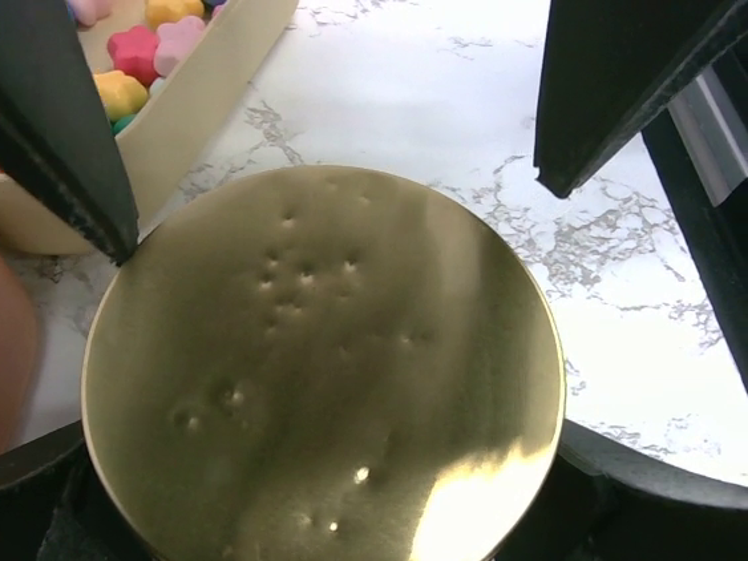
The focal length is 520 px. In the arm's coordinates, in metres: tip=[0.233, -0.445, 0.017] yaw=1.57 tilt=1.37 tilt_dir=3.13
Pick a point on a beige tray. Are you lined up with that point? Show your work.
Beige tray: at (170, 132)
Where the gripper would land if it went straight down: (324, 386)
Gap right in the image ~ -0.049 m
Gap up in the image ~ 0.074 m
Image right, in the arm's axes = (cos(yaw), sin(yaw)) = (cos(1.57), sin(1.57)) = (0.001, 1.000)
Image up, in the arm's axes = (-sin(yaw), cos(yaw)) = (-1.000, 0.001)
Move = gap right * image right + gap up * image up = -0.049 * (0.001, 1.000) + 0.074 * (-1.000, 0.001) = (-0.074, -0.049) m
Goal = tip + move = (0.233, -0.445) + (-0.074, -0.049) = (0.159, -0.494) m
Length of the move = sqrt((-0.074)**2 + (-0.049)**2) = 0.089 m
Lined up (within 0.02 m)? 0.089 >= 0.02, so no
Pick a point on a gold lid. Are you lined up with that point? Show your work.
Gold lid: at (324, 368)
Where the gripper would land if it went straight down: (324, 386)
Gap right in the image ~ -0.001 m
Gap up in the image ~ -0.021 m, after correcting for the viewing angle (in raw pixels, the point is above the landing spot)
Image right, in the arm's axes = (cos(yaw), sin(yaw)) = (cos(1.57), sin(1.57)) = (0.001, 1.000)
Image up, in the arm's axes = (-sin(yaw), cos(yaw)) = (-1.000, 0.001)
Move = gap right * image right + gap up * image up = -0.001 * (0.001, 1.000) + (-0.021) * (-1.000, 0.001) = (0.021, -0.001) m
Goal = tip + move = (0.233, -0.445) + (0.021, -0.001) = (0.254, -0.446) m
Length of the move = sqrt(0.021**2 + (-0.001)**2) = 0.021 m
Lined up (within 0.02 m)? 0.021 >= 0.02, so no
